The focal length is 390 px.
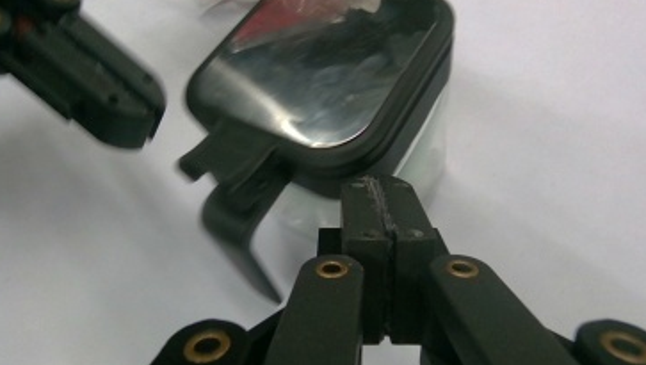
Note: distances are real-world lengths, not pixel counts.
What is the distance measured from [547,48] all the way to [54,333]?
0.989 ft

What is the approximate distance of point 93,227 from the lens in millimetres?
229

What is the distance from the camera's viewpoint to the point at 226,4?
309mm

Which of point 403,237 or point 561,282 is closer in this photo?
point 403,237

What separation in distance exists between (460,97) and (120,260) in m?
0.204

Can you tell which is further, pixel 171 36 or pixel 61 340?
pixel 171 36

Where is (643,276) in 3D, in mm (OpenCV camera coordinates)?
(124, 37, 142)

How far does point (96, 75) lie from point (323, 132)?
2.98 inches

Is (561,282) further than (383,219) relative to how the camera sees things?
Yes

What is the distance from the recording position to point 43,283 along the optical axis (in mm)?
217

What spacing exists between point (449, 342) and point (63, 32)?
0.147 meters

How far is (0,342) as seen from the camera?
20.5cm

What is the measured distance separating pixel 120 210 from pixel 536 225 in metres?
0.220

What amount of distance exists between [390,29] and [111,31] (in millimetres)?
293

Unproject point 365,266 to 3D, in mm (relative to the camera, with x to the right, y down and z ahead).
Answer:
(9, 17, 77)

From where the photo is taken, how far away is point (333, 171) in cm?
10.4

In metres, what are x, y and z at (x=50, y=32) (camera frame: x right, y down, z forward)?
(-0.087, -0.048, 0.128)

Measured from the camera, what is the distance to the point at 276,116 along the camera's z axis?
0.119 meters

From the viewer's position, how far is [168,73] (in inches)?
11.13

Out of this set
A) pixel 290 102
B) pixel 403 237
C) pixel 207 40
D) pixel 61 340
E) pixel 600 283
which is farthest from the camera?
pixel 207 40

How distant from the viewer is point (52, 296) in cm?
21.1

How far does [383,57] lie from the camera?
0.122m

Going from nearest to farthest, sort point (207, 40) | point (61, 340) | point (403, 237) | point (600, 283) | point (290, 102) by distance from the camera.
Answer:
point (403, 237)
point (290, 102)
point (600, 283)
point (61, 340)
point (207, 40)
